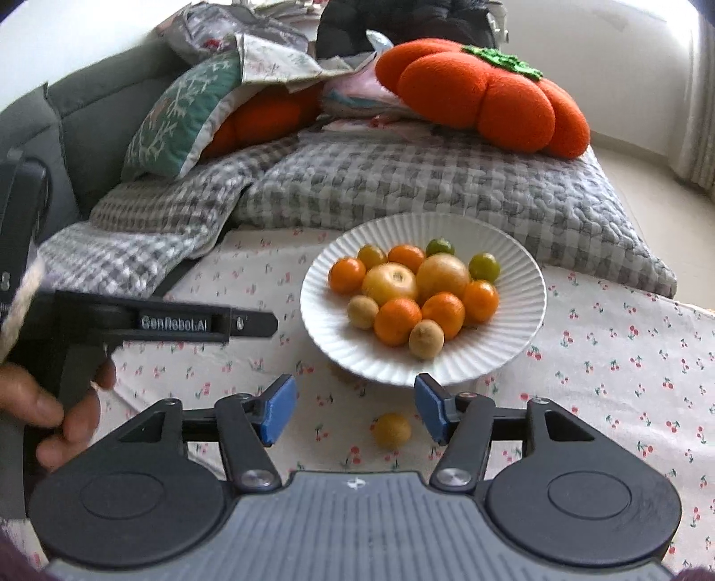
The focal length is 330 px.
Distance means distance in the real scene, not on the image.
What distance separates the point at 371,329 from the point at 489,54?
0.484 metres

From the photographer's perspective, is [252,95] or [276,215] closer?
[276,215]

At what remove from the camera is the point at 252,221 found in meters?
0.458

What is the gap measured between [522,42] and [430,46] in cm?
182.1

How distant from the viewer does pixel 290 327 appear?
319mm

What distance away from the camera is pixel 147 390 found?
282mm

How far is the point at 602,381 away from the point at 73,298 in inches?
13.89

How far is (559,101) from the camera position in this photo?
1.134 ft

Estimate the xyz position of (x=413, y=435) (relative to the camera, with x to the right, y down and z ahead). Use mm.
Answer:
(42, 95, 223)

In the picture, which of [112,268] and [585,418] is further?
[112,268]

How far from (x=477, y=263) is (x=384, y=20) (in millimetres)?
1063

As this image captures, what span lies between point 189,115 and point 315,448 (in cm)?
53.8

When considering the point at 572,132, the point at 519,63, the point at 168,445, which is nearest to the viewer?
the point at 168,445

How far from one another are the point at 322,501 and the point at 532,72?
1.965 ft

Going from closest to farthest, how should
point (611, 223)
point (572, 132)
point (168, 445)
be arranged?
point (168, 445) → point (611, 223) → point (572, 132)

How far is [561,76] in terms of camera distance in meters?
1.402

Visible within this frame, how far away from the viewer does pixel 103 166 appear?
61.1 centimetres

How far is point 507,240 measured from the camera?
0.297 m

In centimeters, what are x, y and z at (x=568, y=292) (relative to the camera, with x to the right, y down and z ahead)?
(21.8, -1.2, 28.9)

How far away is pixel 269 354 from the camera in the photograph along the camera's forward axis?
29.9 cm

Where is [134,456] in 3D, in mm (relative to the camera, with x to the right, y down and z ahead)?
(-48, 33, 55)

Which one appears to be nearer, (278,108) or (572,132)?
(572,132)

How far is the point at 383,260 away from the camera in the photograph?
30.4cm
